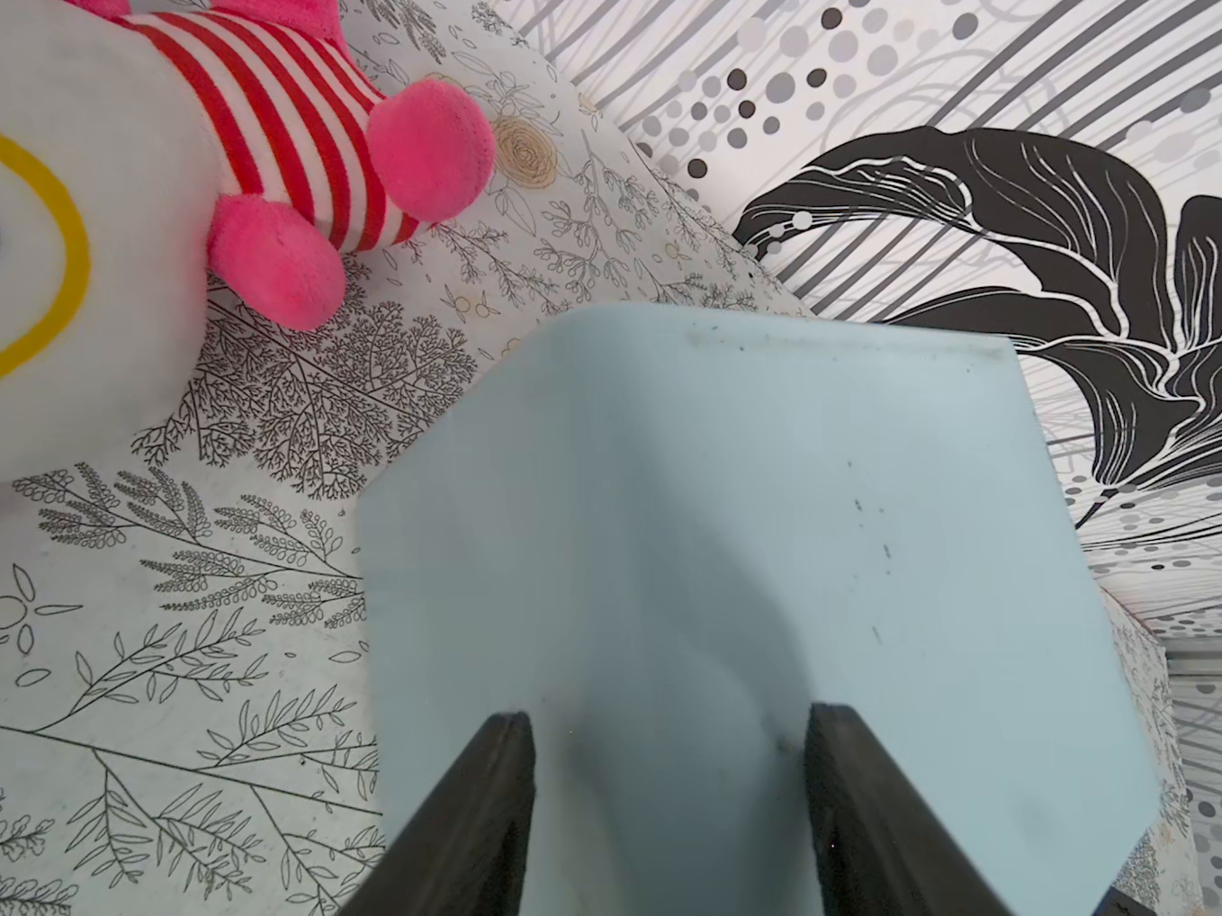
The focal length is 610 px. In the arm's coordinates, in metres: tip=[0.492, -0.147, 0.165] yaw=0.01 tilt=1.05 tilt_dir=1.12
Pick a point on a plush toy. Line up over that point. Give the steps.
Plush toy: at (40, 152)
Where the gripper would land: (661, 734)
Offset right in the image ≈ -0.111 m
Offset up in the image ≈ 0.105 m
Image right, in the arm's axes = (cos(yaw), sin(yaw)) = (cos(0.01), sin(0.01)) = (1.000, 0.010)
Image up, in the arm's axes = (-sin(yaw), cos(yaw)) = (-0.010, 1.000)
Move = offset right × image right + offset up × image up = -0.111 × (1.000, 0.010) + 0.105 × (-0.010, 1.000) = (-0.112, 0.104) m
Target = tip + move = (0.492, -0.147) + (-0.112, 0.104) = (0.380, -0.043) m
Length of the move = √((-0.112)² + 0.104²) = 0.153 m
Lined up already (within 0.02 m)? 0.153 ≥ 0.02, so no
